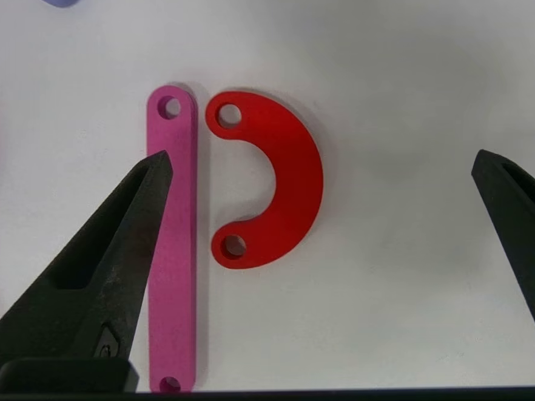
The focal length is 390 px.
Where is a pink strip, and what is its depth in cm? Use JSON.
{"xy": [172, 236], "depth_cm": 15.4}
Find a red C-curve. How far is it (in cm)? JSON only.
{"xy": [281, 182], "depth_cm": 14.9}
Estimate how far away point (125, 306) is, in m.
0.09
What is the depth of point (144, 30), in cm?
15.6
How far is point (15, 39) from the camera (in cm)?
16.0
